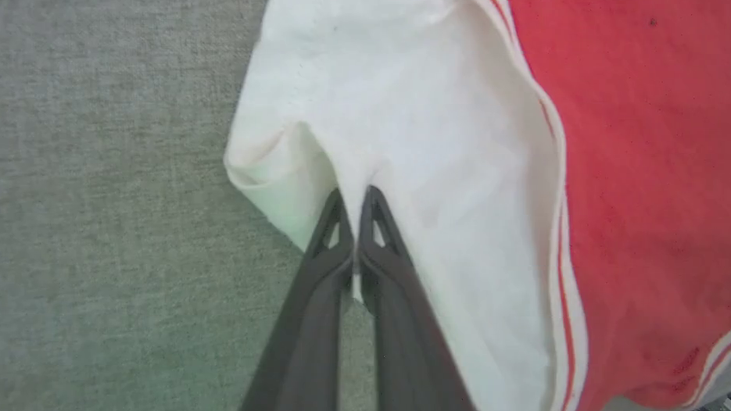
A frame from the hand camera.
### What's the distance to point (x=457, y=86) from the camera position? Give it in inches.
Approximately 4.7 in.

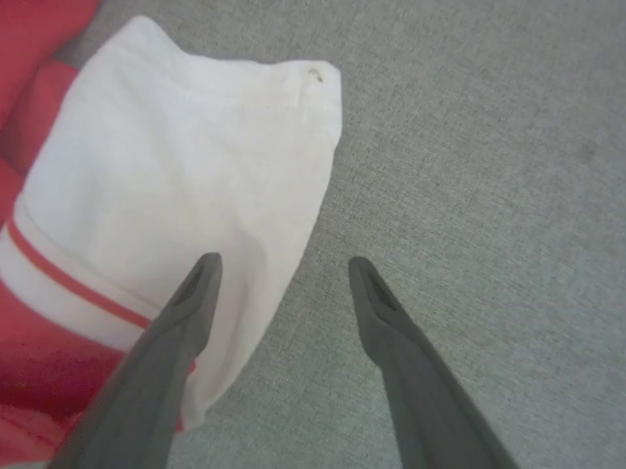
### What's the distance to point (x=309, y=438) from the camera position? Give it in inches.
Approximately 5.0 in.

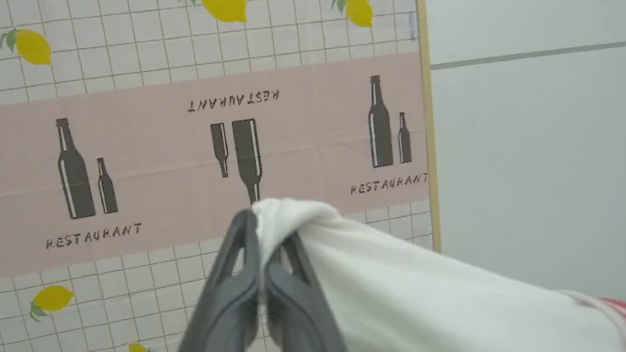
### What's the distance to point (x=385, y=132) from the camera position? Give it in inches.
Approximately 34.0 in.

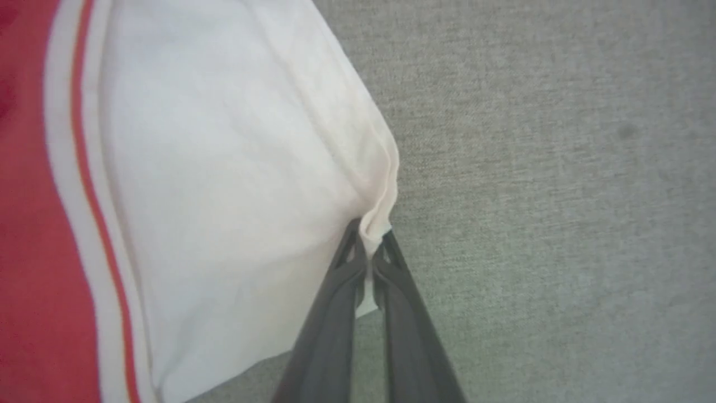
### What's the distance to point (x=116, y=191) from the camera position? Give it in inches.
Approximately 3.5 in.

